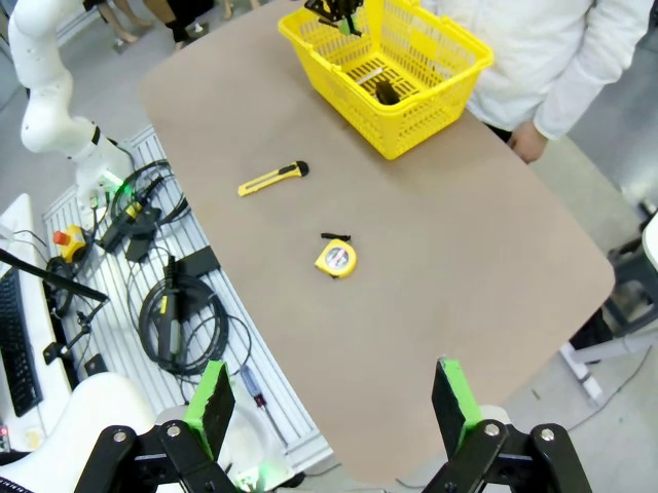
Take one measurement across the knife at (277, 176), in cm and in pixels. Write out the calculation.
True span ~ 14.5 cm
Opposite edges: (237, 190), (307, 166)
Apparent span = sqrt((307 - 237)**2 + (190 - 166)**2) = 74 px
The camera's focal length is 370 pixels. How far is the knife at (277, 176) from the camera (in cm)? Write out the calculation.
Depth = focal length * true span / apparent span = 370 * 14.5 / 74 = 72.5 cm
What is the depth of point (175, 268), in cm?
81.8
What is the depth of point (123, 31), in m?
2.516
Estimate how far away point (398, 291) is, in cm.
60.6
